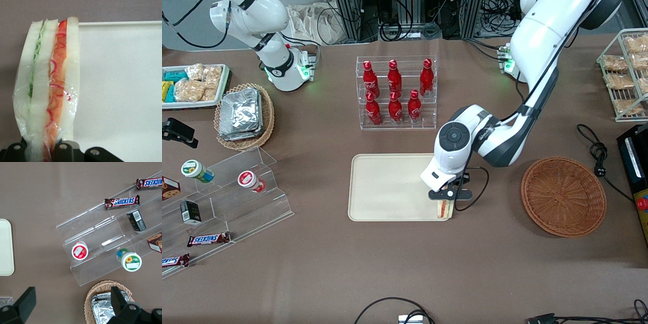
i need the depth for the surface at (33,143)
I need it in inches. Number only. 4.6
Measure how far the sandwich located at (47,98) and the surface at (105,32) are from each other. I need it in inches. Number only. 5.8
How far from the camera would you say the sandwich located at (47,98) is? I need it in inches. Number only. 5.1
